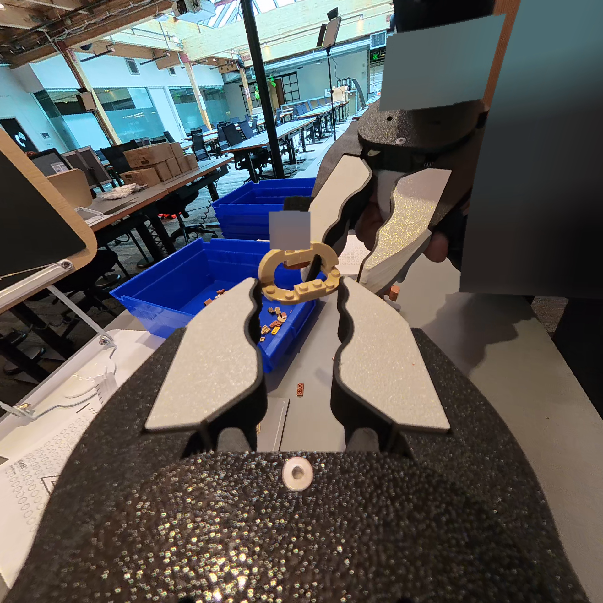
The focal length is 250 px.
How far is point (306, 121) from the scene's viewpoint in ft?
14.968

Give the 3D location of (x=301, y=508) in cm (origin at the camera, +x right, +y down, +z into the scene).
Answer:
(0.0, 3.6, 4.5)

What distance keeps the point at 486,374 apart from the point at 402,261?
26.5 cm

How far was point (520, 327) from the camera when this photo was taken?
355mm

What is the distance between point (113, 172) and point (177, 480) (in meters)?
3.999

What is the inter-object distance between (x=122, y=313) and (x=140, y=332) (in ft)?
0.362

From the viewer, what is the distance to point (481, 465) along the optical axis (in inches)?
2.13

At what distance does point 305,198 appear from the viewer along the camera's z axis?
0.182 m

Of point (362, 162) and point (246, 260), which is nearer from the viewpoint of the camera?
point (362, 162)

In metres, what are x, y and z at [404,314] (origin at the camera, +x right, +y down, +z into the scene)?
(0.167, 0.022, 0.409)

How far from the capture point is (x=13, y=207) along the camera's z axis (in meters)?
0.350

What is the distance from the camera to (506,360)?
319mm

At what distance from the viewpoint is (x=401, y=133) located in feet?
0.522

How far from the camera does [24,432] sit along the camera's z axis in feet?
1.134

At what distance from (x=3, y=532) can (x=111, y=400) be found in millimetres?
338

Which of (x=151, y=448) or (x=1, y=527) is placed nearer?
(x=151, y=448)

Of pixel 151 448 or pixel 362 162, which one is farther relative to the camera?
pixel 362 162

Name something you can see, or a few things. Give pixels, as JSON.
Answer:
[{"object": "tan lego ring", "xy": [298, 272]}]
